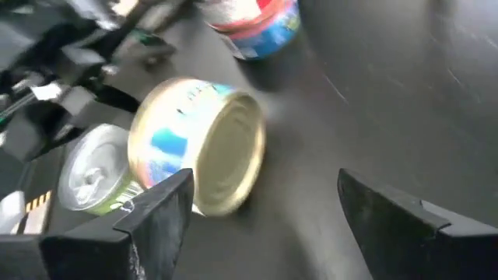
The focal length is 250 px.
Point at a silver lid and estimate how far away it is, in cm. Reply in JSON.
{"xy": [96, 166], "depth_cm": 22.7}
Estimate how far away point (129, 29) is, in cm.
15.6
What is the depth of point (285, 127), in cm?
20.0
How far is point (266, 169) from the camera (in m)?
0.19
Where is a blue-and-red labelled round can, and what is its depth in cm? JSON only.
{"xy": [198, 129], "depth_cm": 13.5}
